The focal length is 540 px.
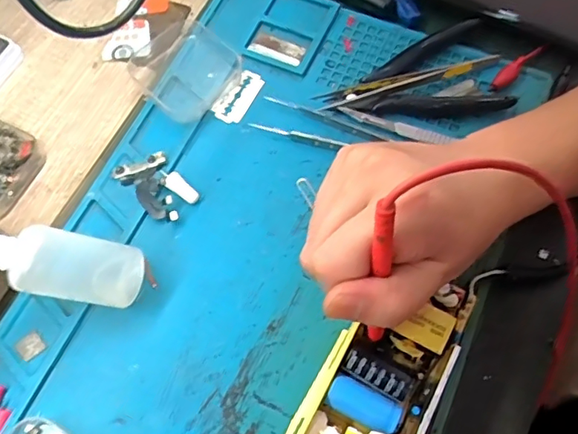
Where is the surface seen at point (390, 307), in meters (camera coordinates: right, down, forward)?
(0.042, 0.037, 0.221)

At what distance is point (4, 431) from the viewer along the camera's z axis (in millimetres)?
287

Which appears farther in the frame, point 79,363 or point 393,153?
point 79,363

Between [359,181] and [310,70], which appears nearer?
[359,181]

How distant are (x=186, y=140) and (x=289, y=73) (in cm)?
8.7

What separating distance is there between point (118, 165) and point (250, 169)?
0.085 m

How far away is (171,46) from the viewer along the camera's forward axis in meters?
0.386

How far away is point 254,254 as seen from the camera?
0.327m

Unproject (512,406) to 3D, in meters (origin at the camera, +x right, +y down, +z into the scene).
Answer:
(0.121, 0.103, 0.291)

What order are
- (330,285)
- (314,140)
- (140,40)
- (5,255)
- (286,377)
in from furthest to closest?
(140,40)
(314,140)
(286,377)
(5,255)
(330,285)

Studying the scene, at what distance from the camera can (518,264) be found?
315mm

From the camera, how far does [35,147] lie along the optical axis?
0.353 m

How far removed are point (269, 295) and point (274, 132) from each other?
0.352ft

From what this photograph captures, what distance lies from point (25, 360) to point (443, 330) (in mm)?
231

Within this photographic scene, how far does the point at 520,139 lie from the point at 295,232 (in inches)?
5.38

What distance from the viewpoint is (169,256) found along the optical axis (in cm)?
32.6

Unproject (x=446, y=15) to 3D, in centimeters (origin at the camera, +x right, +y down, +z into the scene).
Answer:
(11.7, -14.9, 39.8)

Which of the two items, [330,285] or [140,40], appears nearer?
[330,285]

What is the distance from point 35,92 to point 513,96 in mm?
327

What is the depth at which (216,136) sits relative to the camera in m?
0.357

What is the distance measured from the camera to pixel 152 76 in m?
0.377

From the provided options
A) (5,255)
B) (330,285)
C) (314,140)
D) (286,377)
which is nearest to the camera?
(330,285)

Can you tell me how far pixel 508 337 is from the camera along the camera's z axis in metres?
0.305
